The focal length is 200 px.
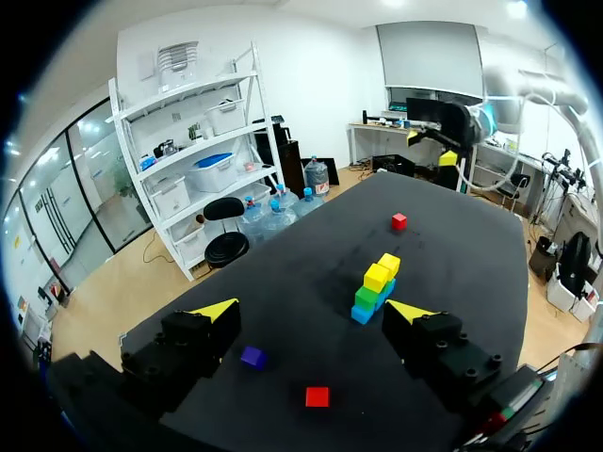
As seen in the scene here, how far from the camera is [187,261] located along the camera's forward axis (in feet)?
4.589

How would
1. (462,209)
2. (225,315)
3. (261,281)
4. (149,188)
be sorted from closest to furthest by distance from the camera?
(225,315) < (261,281) < (462,209) < (149,188)

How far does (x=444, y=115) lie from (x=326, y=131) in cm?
233.4

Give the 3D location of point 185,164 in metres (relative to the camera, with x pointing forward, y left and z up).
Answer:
(1.443, 1.117, 0.586)

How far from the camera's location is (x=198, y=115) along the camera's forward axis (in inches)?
53.13

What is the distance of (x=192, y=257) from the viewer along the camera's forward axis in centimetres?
141.8

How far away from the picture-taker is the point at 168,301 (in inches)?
50.63

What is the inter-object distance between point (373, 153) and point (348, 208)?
303.6cm

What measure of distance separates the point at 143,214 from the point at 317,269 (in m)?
3.202

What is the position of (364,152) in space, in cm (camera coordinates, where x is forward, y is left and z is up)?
(303.1, -88.8, 129.4)

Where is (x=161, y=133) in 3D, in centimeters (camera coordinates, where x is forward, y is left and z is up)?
(119.2, 128.0, 83.2)

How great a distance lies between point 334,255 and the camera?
0.462 meters

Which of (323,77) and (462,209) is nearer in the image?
(462,209)

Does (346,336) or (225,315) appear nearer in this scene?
(225,315)

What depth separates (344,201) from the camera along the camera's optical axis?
66.3cm

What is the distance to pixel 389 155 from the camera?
2.770m

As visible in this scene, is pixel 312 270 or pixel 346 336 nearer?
pixel 346 336

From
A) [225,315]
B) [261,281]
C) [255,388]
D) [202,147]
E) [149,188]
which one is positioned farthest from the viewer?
[149,188]

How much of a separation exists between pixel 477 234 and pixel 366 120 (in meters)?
2.612

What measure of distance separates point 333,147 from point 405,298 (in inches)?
102.31

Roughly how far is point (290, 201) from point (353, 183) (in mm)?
1210

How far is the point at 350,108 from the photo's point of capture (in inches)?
96.13

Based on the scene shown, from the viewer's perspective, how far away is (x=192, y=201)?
52.27 inches
